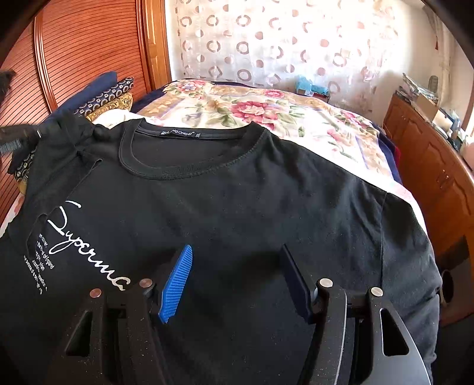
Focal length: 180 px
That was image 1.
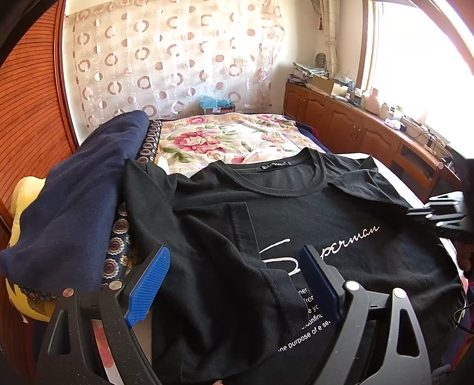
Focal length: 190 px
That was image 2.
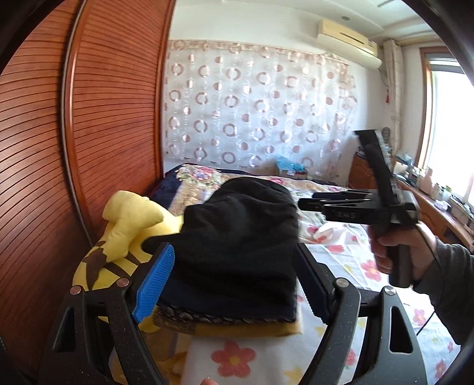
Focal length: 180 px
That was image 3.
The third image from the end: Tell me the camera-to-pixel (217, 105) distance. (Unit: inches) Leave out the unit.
30.7
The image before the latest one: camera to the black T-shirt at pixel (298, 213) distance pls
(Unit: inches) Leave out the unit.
9.1
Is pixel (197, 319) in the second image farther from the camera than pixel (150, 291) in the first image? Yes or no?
Yes
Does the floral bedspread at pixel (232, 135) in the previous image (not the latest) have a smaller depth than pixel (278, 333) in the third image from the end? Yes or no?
No
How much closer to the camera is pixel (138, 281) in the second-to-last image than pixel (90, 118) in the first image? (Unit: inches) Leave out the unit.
4.6
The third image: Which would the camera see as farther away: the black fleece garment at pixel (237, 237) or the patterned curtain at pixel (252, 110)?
patterned curtain
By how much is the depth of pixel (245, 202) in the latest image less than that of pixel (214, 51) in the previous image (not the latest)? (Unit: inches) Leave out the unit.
45.0
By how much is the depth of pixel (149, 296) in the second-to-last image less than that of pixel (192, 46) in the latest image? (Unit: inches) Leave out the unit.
52.4
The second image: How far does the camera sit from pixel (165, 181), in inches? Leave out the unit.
8.6
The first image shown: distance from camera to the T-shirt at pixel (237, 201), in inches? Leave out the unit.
5.6
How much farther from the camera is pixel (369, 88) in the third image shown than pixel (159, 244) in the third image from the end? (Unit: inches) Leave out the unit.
51.8
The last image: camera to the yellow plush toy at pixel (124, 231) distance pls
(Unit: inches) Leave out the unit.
13.7
